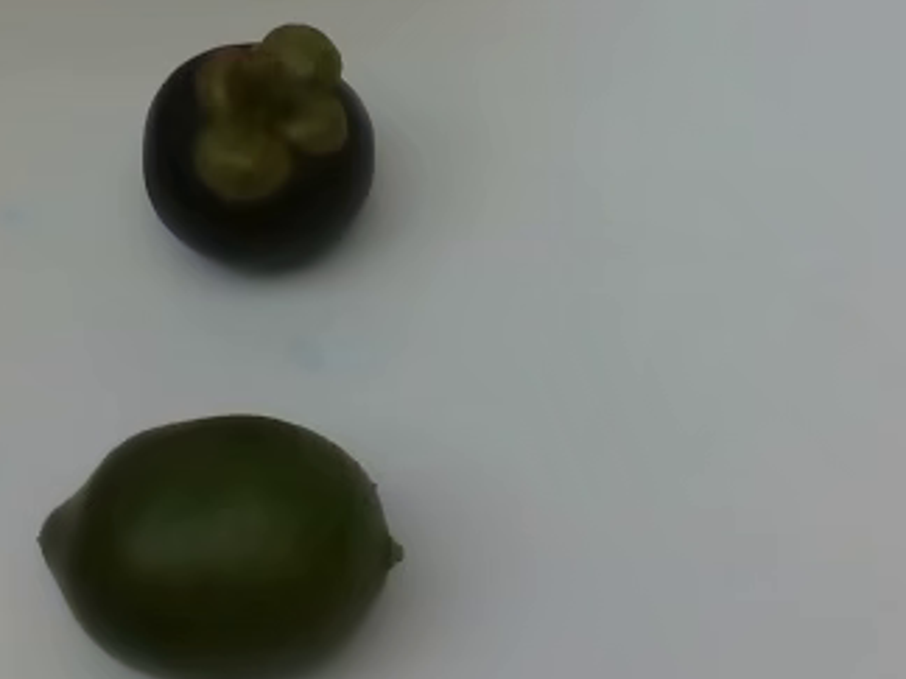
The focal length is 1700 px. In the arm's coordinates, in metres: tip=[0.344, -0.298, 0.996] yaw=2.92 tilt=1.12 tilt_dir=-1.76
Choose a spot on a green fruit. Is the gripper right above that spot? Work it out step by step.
Green fruit: at (222, 546)
Where the gripper would land: below the image
Gap right in the image ≈ -0.039 m
Gap up in the image ≈ 0.113 m
Image right, in the arm's axes = (cos(yaw), sin(yaw)) = (cos(2.92), sin(2.92)) = (-0.976, 0.220)
Image up, in the arm's axes = (-sin(yaw), cos(yaw)) = (-0.220, -0.976)
Move = gap right × image right + gap up × image up = -0.039 × (-0.976, 0.220) + 0.113 × (-0.220, -0.976) = (0.013, -0.119) m
Goal = tip + move = (0.344, -0.298) + (0.013, -0.119) = (0.357, -0.417) m
Length of the move = √(0.013² + (-0.119)²) = 0.120 m
Lined up (within 0.02 m)? 0.120 ≥ 0.02, so no
